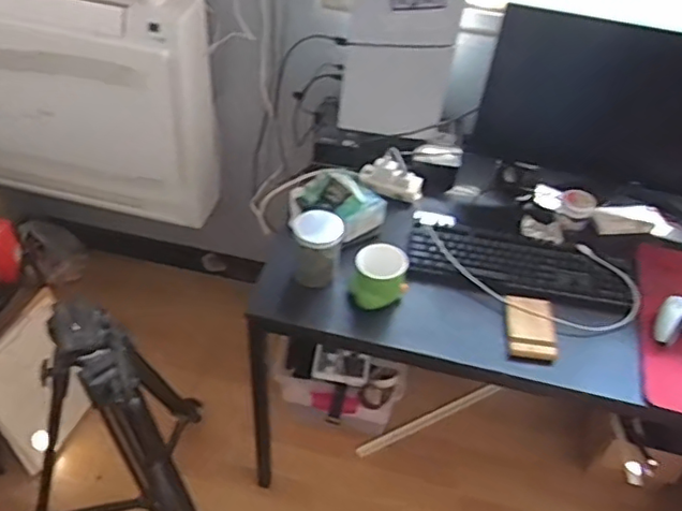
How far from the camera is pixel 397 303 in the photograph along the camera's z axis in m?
1.19

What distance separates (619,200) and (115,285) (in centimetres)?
155.3

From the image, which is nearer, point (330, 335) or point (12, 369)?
point (330, 335)

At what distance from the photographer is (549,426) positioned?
1.79 meters

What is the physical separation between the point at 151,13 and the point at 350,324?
0.79m

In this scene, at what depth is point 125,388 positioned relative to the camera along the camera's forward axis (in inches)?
43.00

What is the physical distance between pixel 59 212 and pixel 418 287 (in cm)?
142.4

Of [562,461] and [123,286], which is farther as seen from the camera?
[123,286]

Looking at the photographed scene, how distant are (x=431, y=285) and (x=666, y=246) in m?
0.56

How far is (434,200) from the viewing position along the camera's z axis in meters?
1.38

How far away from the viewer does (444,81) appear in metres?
1.37

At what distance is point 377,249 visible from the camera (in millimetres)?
1140

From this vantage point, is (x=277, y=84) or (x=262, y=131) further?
(x=262, y=131)

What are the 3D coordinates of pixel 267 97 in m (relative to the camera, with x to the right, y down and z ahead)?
(-0.180, -0.387, 1.569)

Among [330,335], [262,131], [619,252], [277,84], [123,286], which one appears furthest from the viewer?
[123,286]

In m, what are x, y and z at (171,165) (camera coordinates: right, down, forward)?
(-0.431, -0.227, 1.625)

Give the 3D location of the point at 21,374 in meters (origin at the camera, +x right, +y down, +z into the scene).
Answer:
(-0.771, 0.286, 1.549)

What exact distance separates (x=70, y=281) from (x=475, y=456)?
4.486 ft

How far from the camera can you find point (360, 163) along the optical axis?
1.45 metres

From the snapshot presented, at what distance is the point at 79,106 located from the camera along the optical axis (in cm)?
154.3

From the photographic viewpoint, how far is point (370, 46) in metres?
1.34

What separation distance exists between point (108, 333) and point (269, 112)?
2.494 feet

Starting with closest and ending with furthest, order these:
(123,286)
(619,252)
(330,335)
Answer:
(330,335) → (619,252) → (123,286)
